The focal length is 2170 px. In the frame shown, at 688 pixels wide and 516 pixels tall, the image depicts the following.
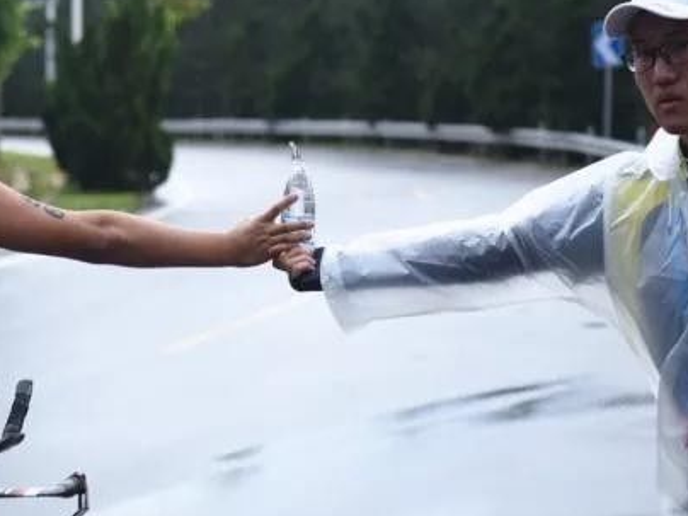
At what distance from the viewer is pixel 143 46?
3336cm

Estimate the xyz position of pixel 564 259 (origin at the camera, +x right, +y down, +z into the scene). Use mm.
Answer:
(423, 3, 4194)

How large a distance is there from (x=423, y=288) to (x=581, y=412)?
6.92 m

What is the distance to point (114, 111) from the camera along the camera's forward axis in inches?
1289

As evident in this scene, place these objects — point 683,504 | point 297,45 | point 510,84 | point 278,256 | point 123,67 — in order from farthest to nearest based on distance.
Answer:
point 297,45 > point 510,84 > point 123,67 > point 278,256 > point 683,504

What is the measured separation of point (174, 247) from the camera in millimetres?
4482

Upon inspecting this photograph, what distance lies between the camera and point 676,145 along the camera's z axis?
3951 mm

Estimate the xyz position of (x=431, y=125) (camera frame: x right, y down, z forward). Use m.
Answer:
(1.85, -2.80, 45.95)

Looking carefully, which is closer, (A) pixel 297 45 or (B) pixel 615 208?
(B) pixel 615 208

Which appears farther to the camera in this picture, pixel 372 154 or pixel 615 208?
pixel 372 154

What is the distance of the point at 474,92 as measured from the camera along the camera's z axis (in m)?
42.7

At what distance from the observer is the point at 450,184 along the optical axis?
32649 mm

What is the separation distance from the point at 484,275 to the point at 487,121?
38.0 metres

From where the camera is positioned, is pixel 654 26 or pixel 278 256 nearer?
pixel 654 26

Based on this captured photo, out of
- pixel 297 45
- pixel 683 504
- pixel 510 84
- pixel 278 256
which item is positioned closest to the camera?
pixel 683 504

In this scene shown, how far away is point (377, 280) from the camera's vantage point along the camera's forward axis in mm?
4538

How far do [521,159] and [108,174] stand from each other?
11.6 m

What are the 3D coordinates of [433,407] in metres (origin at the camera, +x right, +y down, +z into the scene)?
(0.47, 0.79, 11.54)

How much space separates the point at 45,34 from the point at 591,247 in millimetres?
66536

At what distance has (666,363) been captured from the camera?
3856 mm

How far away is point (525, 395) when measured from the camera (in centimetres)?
1191

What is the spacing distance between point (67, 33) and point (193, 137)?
93.1ft

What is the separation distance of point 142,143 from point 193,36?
1595 inches
